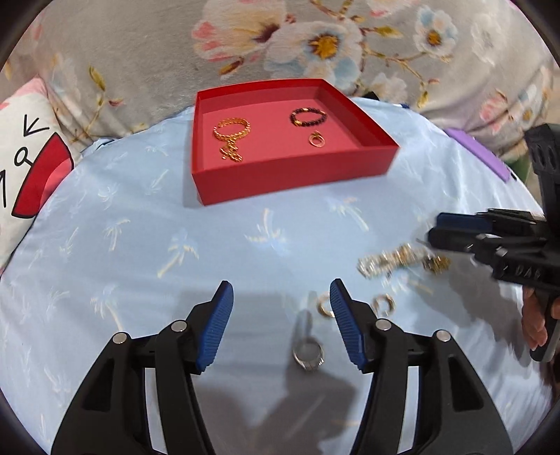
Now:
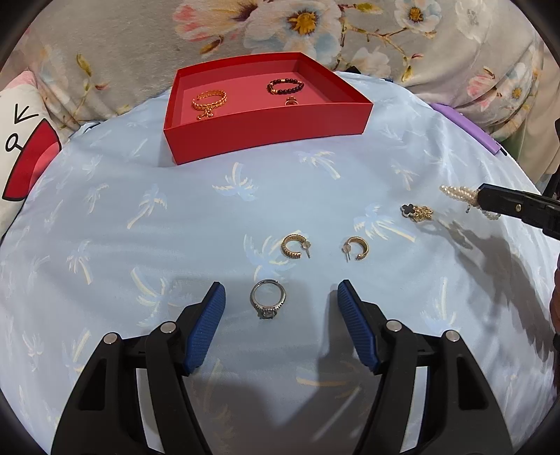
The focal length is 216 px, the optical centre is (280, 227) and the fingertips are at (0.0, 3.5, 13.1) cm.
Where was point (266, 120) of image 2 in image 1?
[294, 166]
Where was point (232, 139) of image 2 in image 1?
[261, 183]
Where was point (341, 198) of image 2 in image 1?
[369, 252]
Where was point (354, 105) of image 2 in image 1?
[381, 149]
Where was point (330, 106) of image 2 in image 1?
[358, 152]
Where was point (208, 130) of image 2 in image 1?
[237, 175]
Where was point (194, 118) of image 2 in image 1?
[218, 152]
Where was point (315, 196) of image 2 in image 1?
[345, 250]
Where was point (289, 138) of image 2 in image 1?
[316, 181]
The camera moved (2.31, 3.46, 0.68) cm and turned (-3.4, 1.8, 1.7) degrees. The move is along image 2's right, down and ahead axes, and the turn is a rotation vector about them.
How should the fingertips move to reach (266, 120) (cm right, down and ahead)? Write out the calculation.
In image 1: (294, 166)
Lens distortion: too large to triangulate
Estimated depth ≈ 20.1 cm
Right of the camera ≈ -1.5 cm
Down from the camera ≈ -10.9 cm
Offset = (right, down, depth) - fingertips = (-1.5, -10.9, 20.1) - (0.0, 3.5, 13.1) = (-1.5, -14.4, 7.0) cm
Between the fingers? no
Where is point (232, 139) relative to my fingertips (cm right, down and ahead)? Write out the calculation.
In image 1: (261, 183)
Lens distortion: too large to triangulate
Estimated depth ≈ 20.9 cm
Right of the camera ≈ -5.0 cm
Down from the camera ≈ -9.2 cm
Offset = (right, down, depth) - fingertips = (-5.0, -9.2, 20.9) - (0.0, 3.5, 13.1) = (-5.0, -12.7, 7.8) cm
Between the fingers? no
